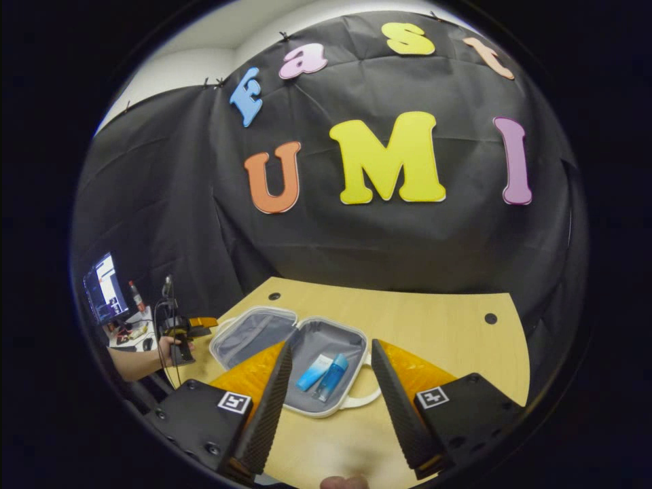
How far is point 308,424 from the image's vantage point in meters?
0.36

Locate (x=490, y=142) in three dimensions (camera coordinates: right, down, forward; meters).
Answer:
(0.518, -0.388, 0.501)

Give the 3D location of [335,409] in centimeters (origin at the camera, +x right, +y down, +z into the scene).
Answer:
(2.1, 41.2, 36.6)

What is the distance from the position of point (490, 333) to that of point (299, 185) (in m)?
0.94

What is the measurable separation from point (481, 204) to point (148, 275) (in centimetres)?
155.4

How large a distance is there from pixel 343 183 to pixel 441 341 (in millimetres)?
705

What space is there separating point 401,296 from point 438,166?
552 mm

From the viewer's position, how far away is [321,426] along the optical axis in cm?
35.1

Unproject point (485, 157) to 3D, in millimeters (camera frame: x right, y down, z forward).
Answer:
(505, -334, 529)

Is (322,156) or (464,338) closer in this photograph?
(464,338)

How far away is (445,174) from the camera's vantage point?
2.047 feet

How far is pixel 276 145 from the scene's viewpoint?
88.4 cm

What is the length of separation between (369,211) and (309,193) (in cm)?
26.2

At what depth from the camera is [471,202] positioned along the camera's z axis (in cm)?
61.3

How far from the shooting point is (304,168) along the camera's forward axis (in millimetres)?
863

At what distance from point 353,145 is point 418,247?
479 mm

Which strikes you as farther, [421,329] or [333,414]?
[421,329]

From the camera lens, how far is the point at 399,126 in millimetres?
631

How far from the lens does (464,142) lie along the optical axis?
0.55m

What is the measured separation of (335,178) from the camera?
82.3 cm

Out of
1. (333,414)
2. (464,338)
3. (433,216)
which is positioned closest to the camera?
(333,414)

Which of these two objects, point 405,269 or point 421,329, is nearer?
point 421,329

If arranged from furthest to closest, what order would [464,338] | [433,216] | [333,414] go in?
[433,216]
[464,338]
[333,414]
